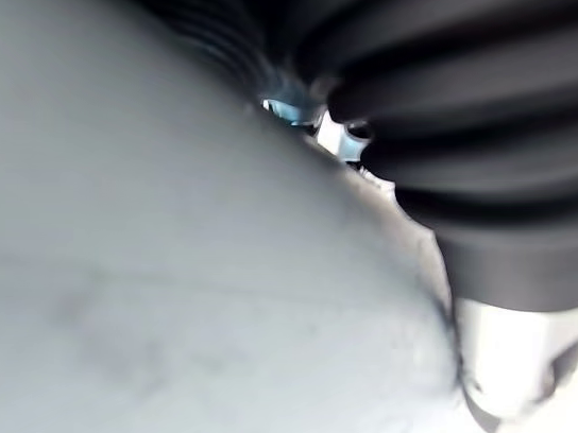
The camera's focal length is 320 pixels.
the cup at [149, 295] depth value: 43 mm
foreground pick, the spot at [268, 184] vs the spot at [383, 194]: the spot at [268, 184]
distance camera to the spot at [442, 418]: 90 mm
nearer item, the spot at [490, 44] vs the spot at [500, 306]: the spot at [490, 44]
